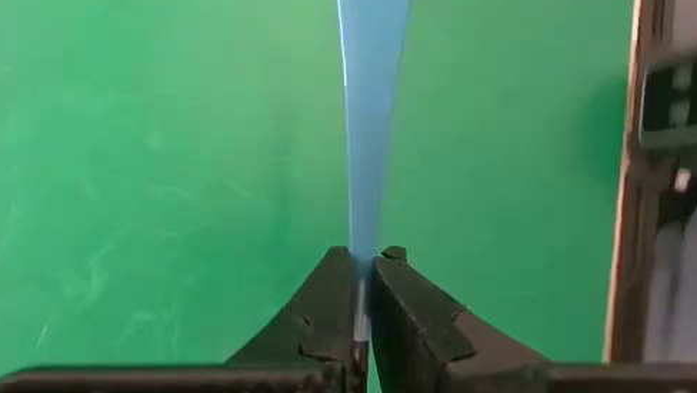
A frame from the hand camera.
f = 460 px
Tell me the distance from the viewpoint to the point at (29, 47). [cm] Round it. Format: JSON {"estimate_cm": 22}
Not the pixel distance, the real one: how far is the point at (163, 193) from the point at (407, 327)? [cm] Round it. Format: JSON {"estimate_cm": 19}
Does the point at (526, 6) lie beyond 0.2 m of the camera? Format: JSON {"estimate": true}
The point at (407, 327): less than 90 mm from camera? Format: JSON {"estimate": true}
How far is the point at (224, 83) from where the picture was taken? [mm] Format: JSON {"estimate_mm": 243}
